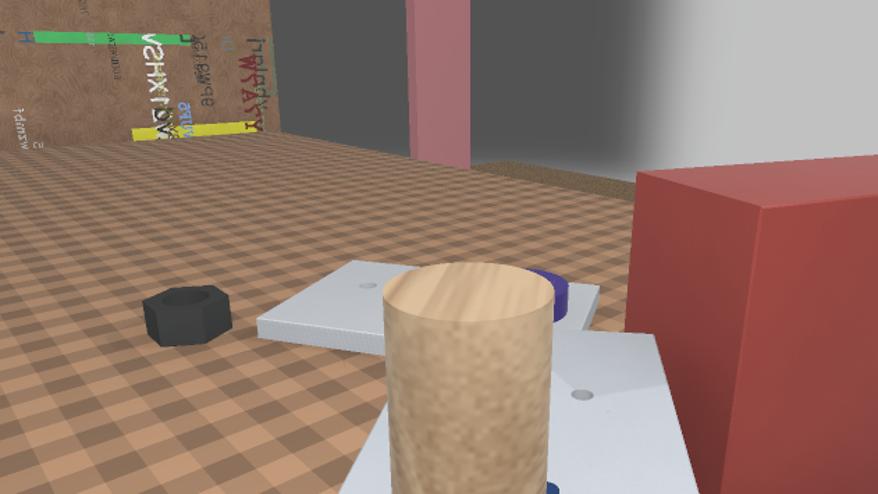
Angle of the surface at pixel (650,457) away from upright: 90°
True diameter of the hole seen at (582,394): 0.005 m
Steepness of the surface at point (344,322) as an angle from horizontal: 1°
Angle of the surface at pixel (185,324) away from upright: 0°
